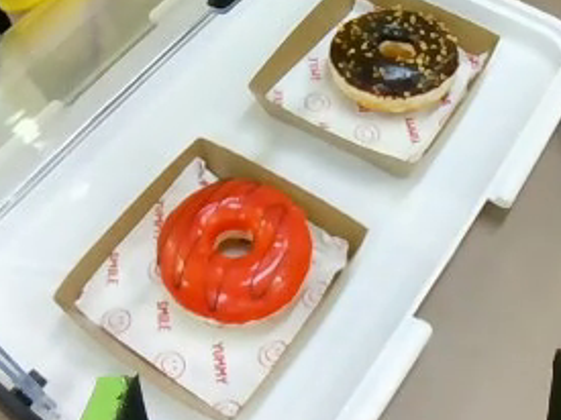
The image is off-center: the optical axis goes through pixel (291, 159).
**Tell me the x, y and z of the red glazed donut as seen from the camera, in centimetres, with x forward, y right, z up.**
40.5, -3.3, -7.3

